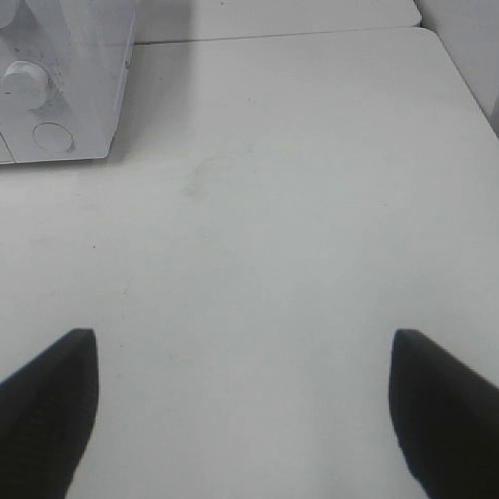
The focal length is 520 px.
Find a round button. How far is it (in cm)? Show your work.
Pixel: (27, 82)
Edge pixels: (16, 105), (36, 65)
Span in the image = sqrt((36 - 16)^2 + (105 - 65)^2) = 45 px
Actual span ≈ 3.9 cm
Distance from the camera = focal length * actual span / span in the image = 520 * 3.9 / 45 = 45.1 cm
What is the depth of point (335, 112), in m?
0.58
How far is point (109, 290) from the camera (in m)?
0.43
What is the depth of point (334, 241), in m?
0.45
